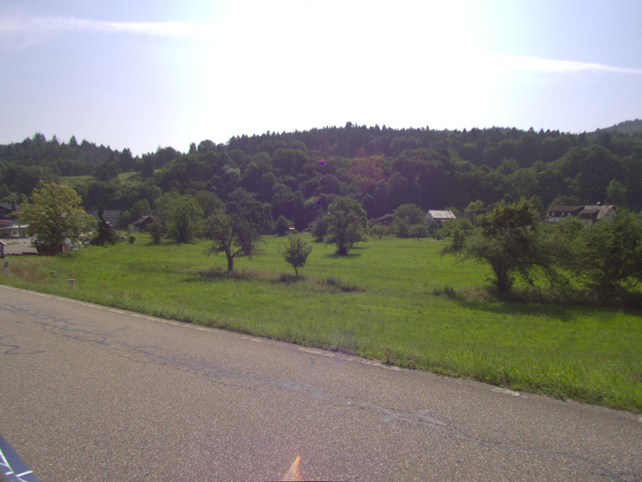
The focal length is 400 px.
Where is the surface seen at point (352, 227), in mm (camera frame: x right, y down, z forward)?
(5646, -2398, 72672)

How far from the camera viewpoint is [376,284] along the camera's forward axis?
3988 cm

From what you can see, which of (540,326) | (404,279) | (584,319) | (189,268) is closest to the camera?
(540,326)

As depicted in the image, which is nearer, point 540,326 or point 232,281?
point 540,326

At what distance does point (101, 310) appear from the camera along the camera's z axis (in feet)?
34.5

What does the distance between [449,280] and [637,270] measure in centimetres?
1612

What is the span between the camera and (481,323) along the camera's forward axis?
2384 cm

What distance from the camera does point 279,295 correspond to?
33414 millimetres

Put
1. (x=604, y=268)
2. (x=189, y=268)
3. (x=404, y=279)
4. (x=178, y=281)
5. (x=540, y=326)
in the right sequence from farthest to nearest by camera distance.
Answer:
(x=189, y=268), (x=404, y=279), (x=178, y=281), (x=604, y=268), (x=540, y=326)

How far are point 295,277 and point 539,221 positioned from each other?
23957mm

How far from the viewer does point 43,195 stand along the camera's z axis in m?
58.2

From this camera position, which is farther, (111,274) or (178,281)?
(111,274)

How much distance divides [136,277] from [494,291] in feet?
118

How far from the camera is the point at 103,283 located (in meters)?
37.5

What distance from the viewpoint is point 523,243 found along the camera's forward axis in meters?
31.9

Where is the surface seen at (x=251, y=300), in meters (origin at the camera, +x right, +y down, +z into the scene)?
(-5.33, 4.43, 30.54)

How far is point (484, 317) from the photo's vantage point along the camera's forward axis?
26388 millimetres

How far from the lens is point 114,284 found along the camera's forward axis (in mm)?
37321

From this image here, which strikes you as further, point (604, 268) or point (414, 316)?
point (604, 268)

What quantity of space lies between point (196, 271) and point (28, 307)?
37.8m

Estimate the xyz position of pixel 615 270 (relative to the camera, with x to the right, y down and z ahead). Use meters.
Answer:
(21.33, 2.09, 29.70)

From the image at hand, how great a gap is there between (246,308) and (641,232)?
3007cm

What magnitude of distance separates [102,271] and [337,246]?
3756 cm
